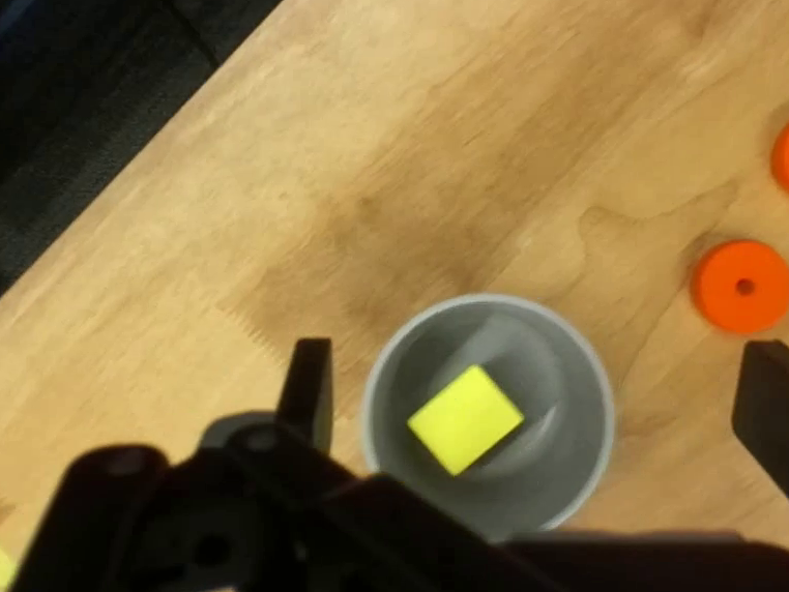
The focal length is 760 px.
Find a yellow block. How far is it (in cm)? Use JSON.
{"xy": [465, 419], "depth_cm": 28.6}
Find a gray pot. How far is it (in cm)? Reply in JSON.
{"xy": [554, 440], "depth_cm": 29.9}
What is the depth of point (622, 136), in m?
0.311
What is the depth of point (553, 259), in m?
0.315
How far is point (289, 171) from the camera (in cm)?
32.4
